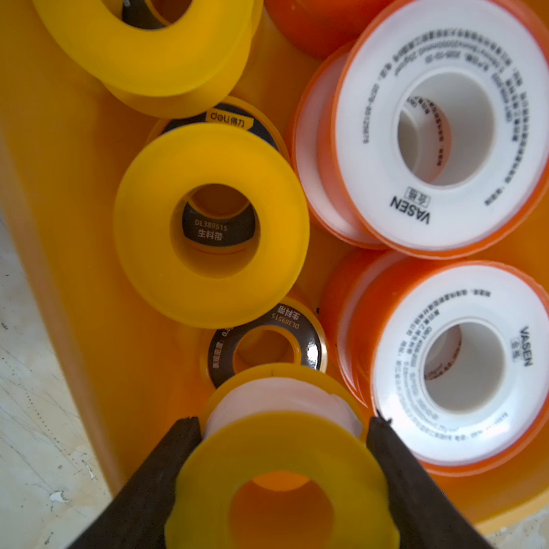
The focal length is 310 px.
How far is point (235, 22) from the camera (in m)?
0.083
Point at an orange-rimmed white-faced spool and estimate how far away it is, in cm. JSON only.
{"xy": [469, 56], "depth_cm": 8.6}
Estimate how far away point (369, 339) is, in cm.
10.4
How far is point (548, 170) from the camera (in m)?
0.092
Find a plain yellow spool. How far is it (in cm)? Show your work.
Position in the image: (210, 290)
Opposite edges: (114, 226), (308, 226)
Apparent size = 308 − 114 = 194 px
Actual size ≈ 5.6 cm
Depth = focal length × actual size / apparent size = 310 × 5.6 / 194 = 8.9 cm
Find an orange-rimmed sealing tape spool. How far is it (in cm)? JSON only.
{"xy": [451, 346], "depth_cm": 11.6}
